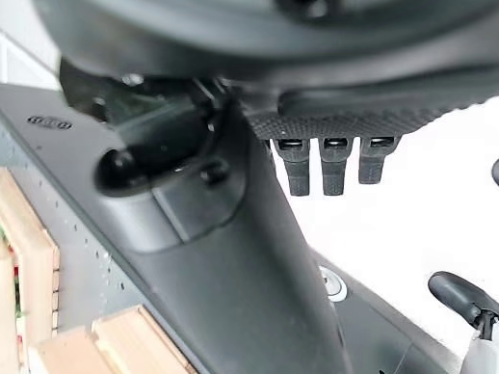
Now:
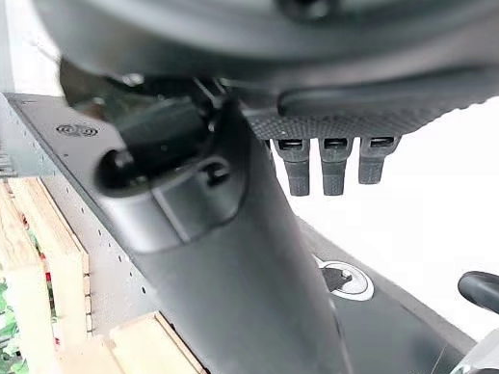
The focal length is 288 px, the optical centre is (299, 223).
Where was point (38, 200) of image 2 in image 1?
[5, 191]
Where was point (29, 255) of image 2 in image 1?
out of view
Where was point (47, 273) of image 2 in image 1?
[15, 267]
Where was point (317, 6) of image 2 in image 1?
on the gripper
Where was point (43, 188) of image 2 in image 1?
[12, 180]
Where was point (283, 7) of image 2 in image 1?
on the gripper
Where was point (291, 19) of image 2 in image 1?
on the gripper
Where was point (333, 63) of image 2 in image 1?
on the gripper
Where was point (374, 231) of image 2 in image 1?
[348, 238]
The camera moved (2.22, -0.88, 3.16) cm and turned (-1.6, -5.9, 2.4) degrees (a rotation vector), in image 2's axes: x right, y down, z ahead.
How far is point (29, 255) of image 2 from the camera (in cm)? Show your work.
Match in image 1: out of view, so can't triangulate
Depth ≈ 60.8 cm
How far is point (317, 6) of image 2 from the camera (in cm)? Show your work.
Match in image 1: it moves with the camera, so can't triangulate
Depth ≈ 4.2 cm
